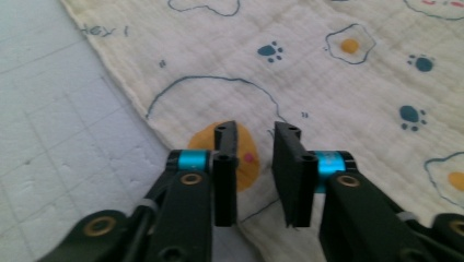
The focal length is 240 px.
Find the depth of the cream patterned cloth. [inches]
5.6
